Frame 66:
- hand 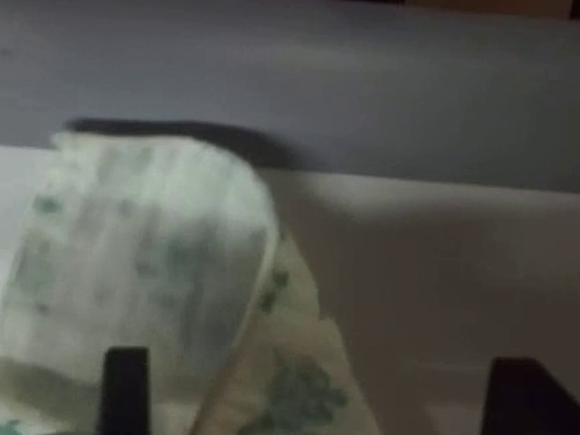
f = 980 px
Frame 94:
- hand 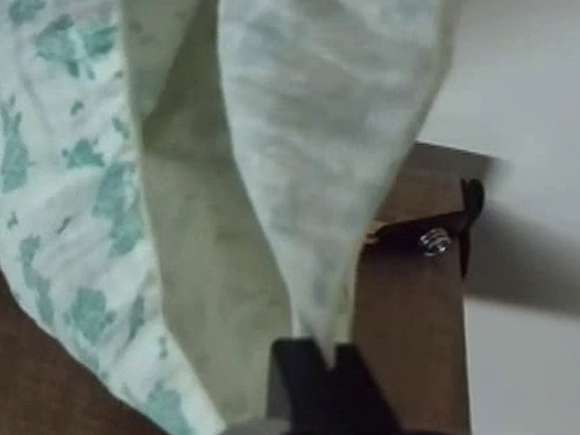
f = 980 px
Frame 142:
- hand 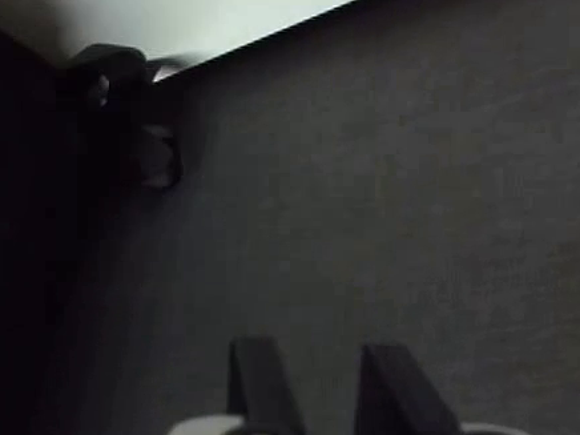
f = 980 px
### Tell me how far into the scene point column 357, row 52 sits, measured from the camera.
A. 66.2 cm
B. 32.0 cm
A.

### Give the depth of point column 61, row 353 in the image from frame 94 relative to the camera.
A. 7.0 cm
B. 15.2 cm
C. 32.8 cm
C.

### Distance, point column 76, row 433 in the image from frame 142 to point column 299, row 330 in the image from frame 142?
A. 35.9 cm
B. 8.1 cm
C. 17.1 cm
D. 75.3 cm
C.

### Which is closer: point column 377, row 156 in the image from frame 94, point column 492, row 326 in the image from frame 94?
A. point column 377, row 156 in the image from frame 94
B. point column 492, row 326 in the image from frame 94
A.

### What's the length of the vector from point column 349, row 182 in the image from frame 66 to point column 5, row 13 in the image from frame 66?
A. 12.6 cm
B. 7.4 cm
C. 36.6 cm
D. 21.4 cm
B.

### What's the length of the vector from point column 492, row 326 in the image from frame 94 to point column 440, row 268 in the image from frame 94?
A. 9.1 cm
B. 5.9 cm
A.

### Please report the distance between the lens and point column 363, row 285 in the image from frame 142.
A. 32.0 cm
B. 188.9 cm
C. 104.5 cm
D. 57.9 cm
D.

